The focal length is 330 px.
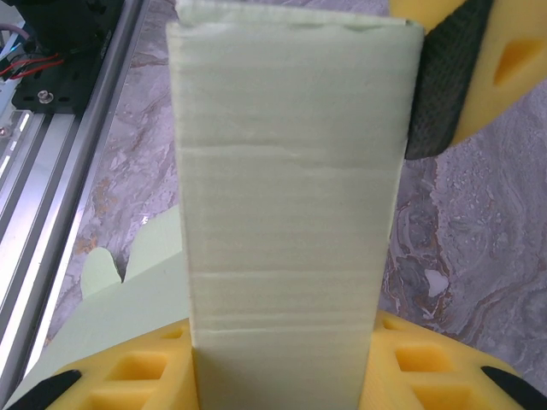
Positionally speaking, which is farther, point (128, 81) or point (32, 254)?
point (128, 81)

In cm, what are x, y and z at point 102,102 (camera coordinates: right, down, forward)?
(-17.9, -10.8, 34.5)

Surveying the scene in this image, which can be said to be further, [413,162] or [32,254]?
[413,162]

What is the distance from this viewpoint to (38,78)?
35.1 cm

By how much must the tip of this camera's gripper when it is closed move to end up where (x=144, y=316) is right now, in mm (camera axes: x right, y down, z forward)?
(-76, 29, 98)

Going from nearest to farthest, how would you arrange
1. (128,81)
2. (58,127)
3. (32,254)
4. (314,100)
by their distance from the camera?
1. (314,100)
2. (32,254)
3. (58,127)
4. (128,81)

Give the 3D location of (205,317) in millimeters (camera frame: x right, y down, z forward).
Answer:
(-14, 23, 67)

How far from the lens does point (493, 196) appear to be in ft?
0.977

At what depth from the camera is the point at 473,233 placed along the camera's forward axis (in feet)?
0.921

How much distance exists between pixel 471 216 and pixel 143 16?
431 mm

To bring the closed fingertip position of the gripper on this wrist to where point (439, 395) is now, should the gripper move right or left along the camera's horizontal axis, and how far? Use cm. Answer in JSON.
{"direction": "right", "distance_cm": 2.8}

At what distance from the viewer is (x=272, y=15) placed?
4.8 centimetres

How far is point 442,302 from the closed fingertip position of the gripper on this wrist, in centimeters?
20.8

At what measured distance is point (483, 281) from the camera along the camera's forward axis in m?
0.262

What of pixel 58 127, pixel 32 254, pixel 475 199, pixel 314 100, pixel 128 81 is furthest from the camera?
pixel 128 81

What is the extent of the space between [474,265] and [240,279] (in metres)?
0.266

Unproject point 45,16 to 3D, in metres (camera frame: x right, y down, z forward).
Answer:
(-0.224, -0.185, 0.324)

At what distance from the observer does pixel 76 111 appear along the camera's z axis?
13.17 inches

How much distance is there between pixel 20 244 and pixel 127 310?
0.138m

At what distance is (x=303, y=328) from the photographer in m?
0.069

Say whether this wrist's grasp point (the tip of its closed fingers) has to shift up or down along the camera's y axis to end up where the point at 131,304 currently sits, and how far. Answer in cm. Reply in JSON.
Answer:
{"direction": "down", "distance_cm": 2.7}

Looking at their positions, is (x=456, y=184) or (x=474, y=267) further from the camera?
(x=456, y=184)

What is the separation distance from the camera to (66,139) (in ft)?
1.055

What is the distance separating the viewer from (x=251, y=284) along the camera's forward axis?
0.212ft

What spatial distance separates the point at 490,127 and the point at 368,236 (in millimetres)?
349

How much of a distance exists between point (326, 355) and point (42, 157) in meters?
0.341

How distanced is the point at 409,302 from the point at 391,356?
20.5cm
